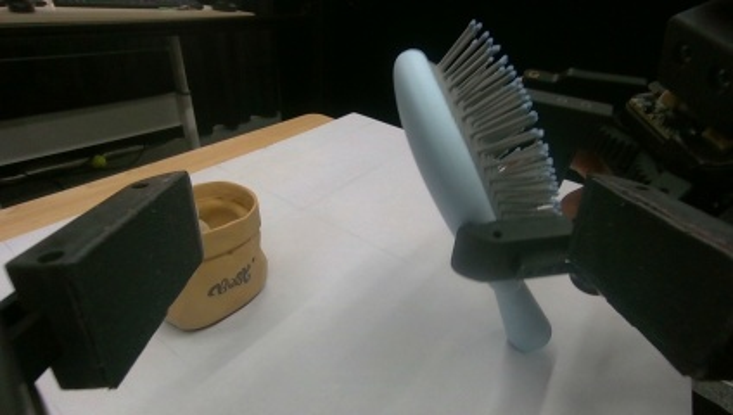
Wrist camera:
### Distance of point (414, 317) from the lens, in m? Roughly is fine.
0.29 metres.

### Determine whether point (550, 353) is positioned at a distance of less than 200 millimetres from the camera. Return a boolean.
False

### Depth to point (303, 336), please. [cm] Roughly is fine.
27 centimetres.

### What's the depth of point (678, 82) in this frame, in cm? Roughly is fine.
15 centimetres.

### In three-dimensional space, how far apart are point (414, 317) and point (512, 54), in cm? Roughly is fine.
106 centimetres.

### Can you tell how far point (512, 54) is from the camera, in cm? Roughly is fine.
111 centimetres.

